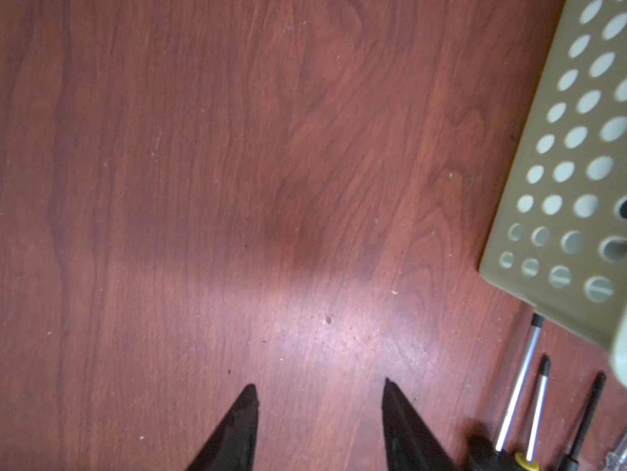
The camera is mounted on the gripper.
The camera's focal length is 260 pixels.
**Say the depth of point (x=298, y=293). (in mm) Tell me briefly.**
It's roughly 159 mm from the lens.

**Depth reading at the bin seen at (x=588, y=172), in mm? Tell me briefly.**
I'd say 107 mm.

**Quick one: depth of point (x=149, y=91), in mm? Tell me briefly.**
Roughly 138 mm from the viewpoint.

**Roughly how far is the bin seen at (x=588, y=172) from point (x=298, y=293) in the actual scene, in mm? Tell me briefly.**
It comes to 148 mm.

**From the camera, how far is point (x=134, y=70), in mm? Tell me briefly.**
Its depth is about 136 mm.

